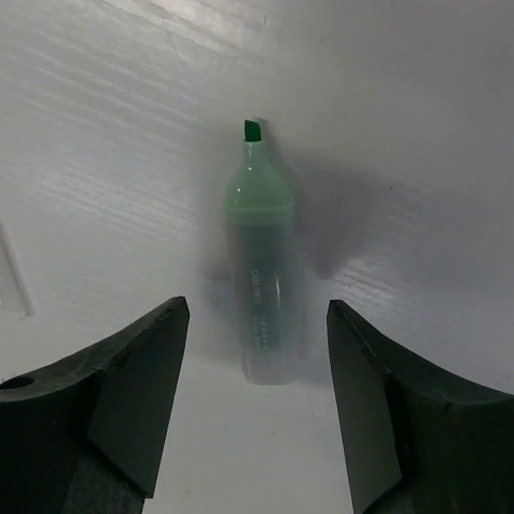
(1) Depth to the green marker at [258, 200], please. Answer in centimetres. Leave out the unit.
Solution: 13.9
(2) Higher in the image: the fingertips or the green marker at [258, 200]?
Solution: the green marker at [258, 200]
